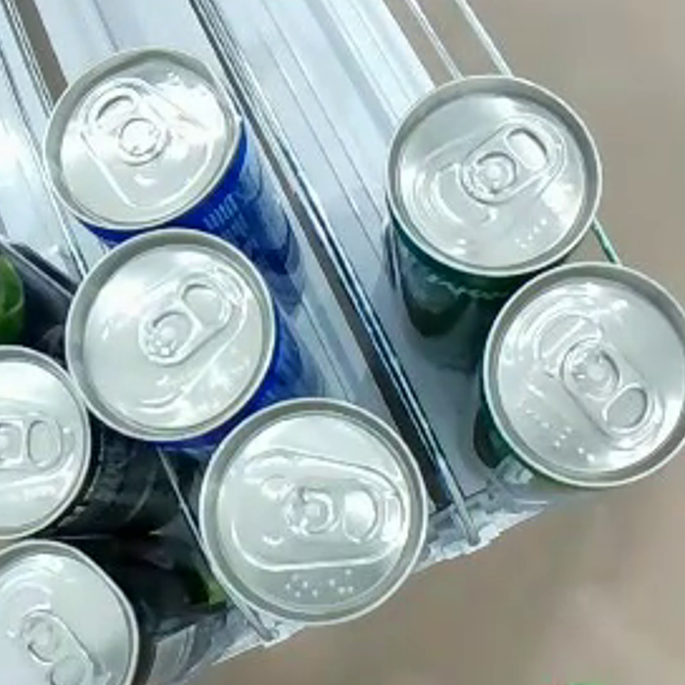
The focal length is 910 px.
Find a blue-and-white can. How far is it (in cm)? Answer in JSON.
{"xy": [180, 338], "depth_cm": 21.3}
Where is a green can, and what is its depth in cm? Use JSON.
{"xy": [492, 157], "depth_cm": 20.8}
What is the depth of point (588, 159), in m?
0.207
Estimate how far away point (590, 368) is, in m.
0.199
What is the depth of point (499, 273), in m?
0.205
